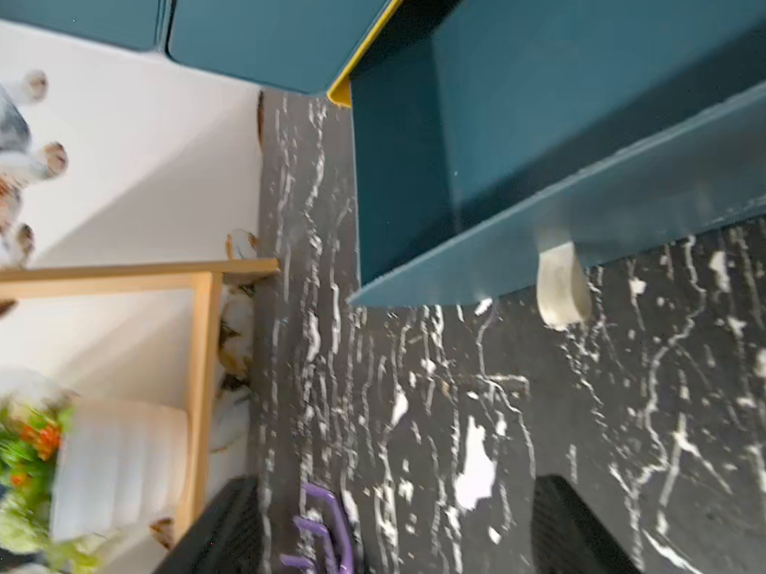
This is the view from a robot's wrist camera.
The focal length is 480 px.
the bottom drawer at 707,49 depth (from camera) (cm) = 15.1
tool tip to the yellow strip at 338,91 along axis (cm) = 18.3
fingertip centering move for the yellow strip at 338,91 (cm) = 3.2 left; 3.5 up
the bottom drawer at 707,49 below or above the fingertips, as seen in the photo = above
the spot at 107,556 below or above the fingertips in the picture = below
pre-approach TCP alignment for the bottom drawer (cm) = 9.6 right; 6.6 up
